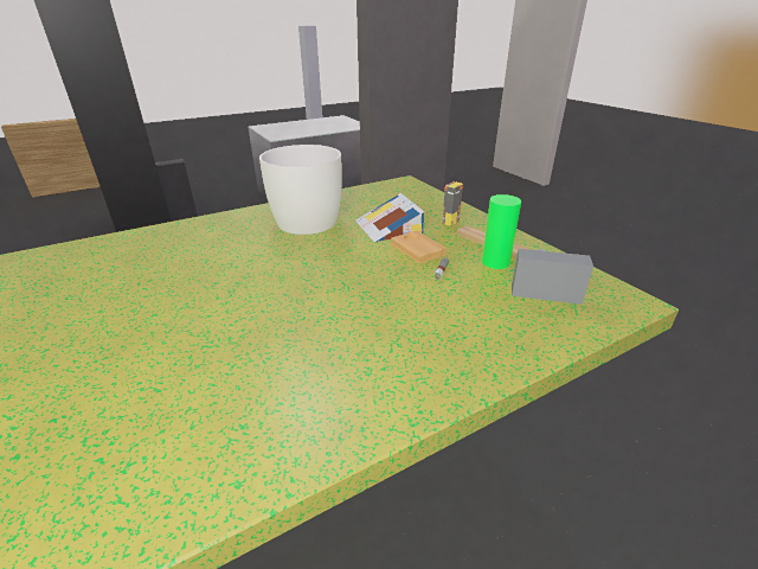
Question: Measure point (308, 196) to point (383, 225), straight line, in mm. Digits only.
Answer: 122

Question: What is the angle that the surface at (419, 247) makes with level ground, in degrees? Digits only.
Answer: 4

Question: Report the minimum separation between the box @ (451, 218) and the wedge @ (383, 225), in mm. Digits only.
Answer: 44

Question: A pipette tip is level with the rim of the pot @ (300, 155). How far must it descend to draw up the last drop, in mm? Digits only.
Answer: 104

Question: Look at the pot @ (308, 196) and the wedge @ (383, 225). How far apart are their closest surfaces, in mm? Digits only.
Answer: 30

